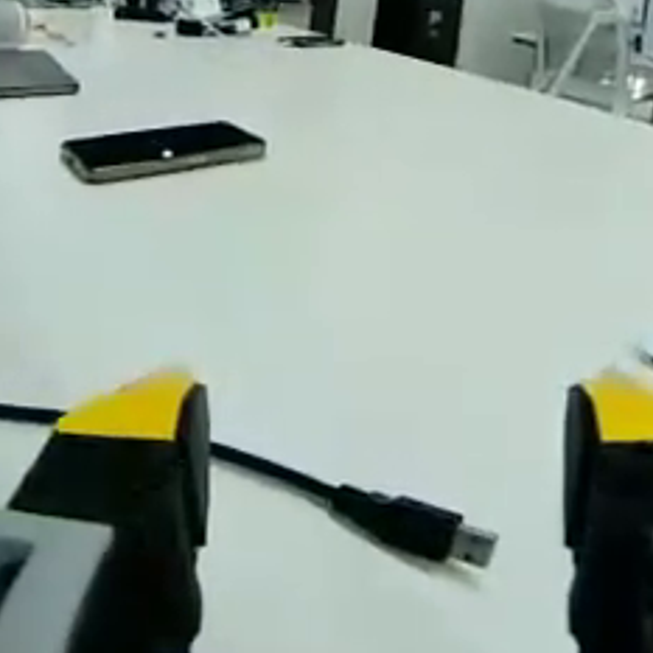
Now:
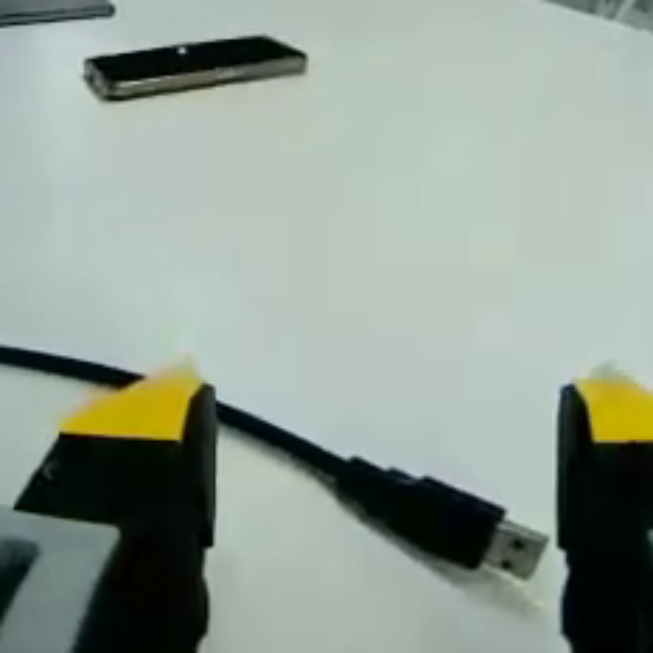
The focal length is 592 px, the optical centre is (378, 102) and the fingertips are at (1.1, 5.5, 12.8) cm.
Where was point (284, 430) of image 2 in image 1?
[280, 465]
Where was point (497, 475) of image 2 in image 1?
[454, 495]
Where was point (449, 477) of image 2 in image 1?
[418, 496]
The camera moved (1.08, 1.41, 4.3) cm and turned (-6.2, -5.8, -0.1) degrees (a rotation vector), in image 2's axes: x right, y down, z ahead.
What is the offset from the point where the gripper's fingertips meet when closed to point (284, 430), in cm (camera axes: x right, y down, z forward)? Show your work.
In image 1: (280, 465)
Lens distortion: too large to triangulate
Estimated depth ≈ 14.0 cm
Right of the camera ≈ -2.5 cm
Down from the camera ≈ 8.8 cm
From the fingertips = (right, down, depth) − fingertips = (-2.5, 8.8, 14.0) − (1.1, 5.5, 12.8) = (-3.6, 3.3, 1.2) cm
Is that point where the fingertips would close? no
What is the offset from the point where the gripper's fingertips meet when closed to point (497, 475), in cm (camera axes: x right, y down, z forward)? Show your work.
In image 1: (454, 495)
Lens distortion: too large to triangulate
Estimated depth ≈ 13.6 cm
Right of the camera ≈ 3.2 cm
Down from the camera ≈ 10.2 cm
From the fingertips = (right, down, depth) − fingertips = (3.2, 10.2, 13.6) − (1.1, 5.5, 12.8) = (2.1, 4.7, 0.8) cm
Is that point where the fingertips would close? no
